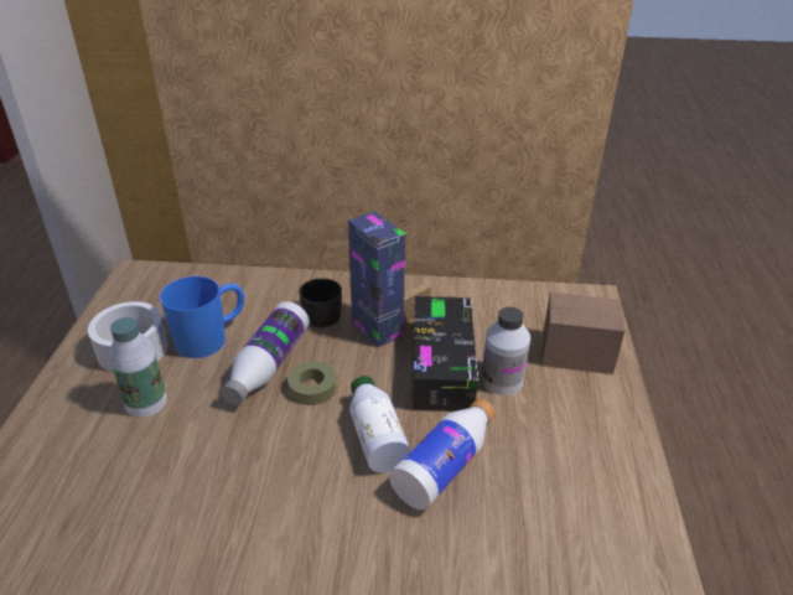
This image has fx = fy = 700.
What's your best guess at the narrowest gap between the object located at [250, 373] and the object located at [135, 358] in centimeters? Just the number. 7.5
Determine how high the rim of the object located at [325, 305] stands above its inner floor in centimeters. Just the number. 3.9
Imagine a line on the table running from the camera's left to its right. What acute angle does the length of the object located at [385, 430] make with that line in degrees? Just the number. 73
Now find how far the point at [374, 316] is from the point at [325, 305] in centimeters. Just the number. 7.9
